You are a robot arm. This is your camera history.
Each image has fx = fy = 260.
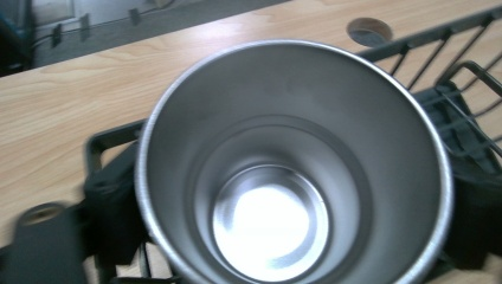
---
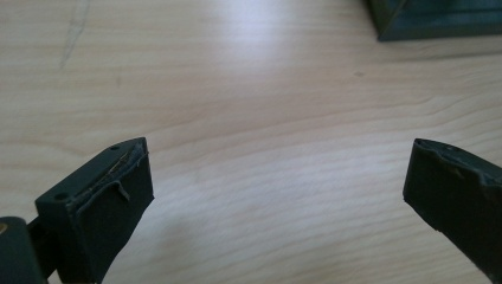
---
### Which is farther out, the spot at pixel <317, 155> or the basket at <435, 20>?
basket at <435, 20>

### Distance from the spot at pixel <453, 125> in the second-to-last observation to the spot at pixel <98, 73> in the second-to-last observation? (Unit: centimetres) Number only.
31

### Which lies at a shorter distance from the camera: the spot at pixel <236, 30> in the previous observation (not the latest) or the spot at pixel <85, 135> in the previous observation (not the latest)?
spot at pixel <85, 135> in the previous observation (not the latest)

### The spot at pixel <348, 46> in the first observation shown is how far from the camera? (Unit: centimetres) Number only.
28

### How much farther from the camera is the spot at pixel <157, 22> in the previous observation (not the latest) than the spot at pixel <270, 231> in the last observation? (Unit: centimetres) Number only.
114

